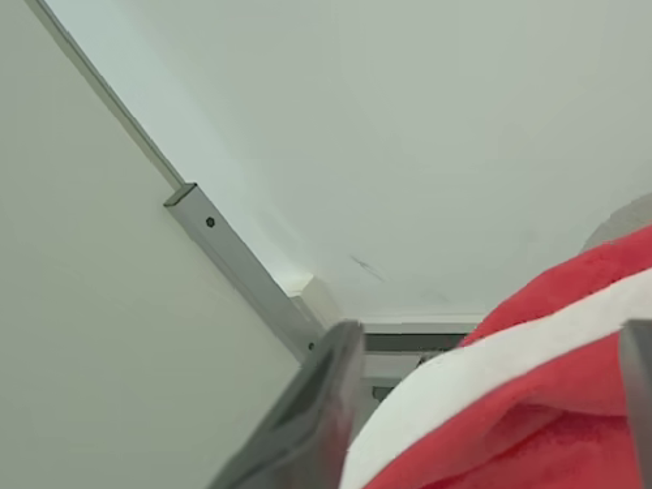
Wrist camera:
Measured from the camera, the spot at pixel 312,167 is 82cm away.
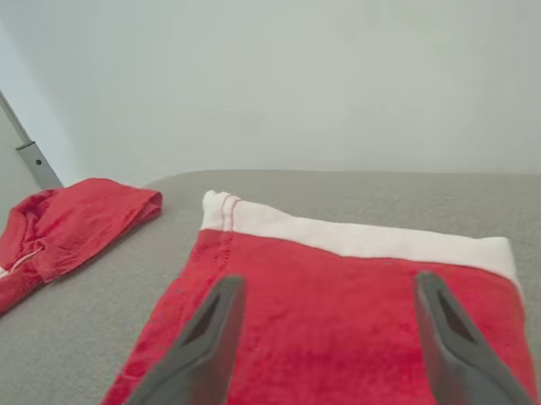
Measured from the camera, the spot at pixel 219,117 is 83cm away.
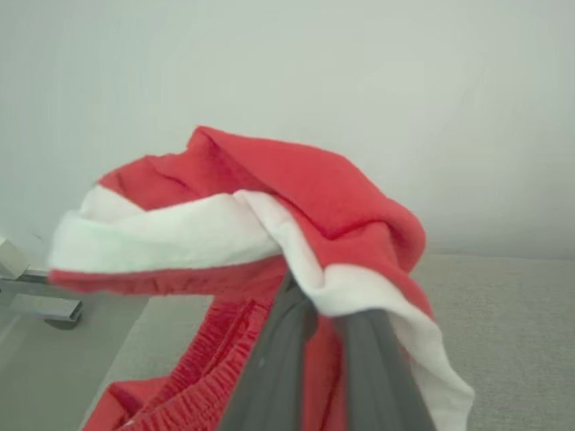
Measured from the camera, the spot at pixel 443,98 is 39cm away.
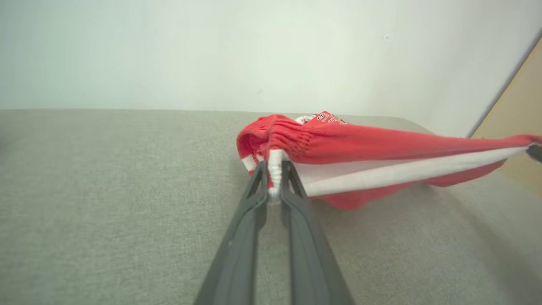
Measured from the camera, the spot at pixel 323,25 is 57cm away.
